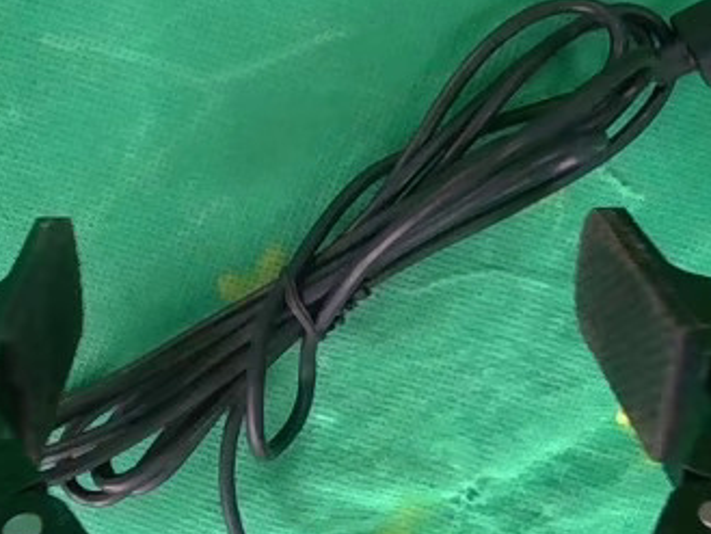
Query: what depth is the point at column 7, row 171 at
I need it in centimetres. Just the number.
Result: 16.8
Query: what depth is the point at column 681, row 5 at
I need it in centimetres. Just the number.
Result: 17.1
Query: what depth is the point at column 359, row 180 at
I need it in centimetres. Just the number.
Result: 16.9
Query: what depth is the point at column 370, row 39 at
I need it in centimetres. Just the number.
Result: 16.9
